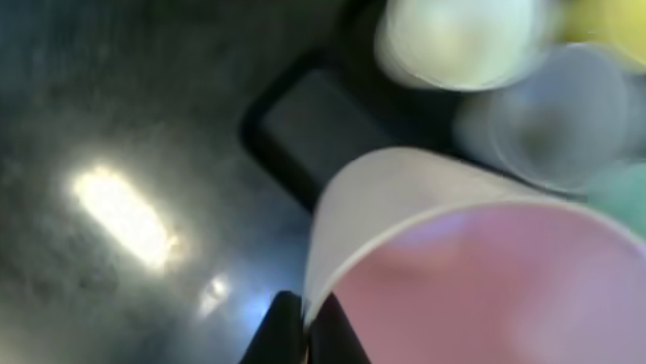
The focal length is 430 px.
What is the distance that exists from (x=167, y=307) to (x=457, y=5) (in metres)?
0.278

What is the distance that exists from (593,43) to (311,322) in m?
0.277

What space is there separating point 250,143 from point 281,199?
0.047 m

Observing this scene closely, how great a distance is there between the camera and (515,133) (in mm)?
255

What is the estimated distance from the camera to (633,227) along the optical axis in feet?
0.894

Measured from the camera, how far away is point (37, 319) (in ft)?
0.982

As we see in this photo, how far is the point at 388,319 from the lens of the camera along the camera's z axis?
14.2 cm

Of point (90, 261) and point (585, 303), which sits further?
point (90, 261)

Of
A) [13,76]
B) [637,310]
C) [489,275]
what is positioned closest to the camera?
[637,310]

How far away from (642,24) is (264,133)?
0.238 metres

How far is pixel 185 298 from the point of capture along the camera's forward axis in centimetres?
31.4

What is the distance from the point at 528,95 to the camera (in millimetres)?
257

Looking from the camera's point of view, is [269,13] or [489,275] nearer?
[489,275]

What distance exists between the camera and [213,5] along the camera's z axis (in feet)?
0.998

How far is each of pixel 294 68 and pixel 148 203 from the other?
14.6 centimetres

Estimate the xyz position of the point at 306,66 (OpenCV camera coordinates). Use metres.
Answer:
(-0.013, -0.084, 0.316)

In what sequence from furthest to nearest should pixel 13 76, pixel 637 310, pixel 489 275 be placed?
pixel 13 76, pixel 489 275, pixel 637 310

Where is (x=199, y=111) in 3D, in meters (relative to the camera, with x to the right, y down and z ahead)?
(-0.091, -0.051, 0.307)

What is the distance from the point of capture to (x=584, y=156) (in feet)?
0.856

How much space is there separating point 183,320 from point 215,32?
21.6cm

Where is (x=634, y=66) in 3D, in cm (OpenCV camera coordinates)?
(18.0, -6.7, 26.6)

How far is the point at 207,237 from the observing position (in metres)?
0.314

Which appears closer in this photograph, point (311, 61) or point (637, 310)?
point (637, 310)
